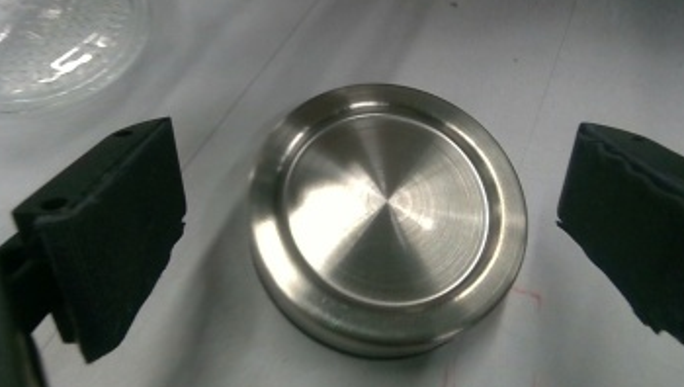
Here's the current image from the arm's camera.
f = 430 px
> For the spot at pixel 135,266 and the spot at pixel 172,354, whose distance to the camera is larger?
The spot at pixel 172,354.
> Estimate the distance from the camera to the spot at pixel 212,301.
11.0 centimeters.
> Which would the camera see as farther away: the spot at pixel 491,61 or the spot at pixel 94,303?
The spot at pixel 491,61.
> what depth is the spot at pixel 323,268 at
10.0 centimeters.
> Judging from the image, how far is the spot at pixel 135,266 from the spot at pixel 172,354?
4.1 centimeters.
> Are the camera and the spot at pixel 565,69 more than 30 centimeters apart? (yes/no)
No.
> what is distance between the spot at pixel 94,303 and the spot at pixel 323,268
4.8 centimeters.
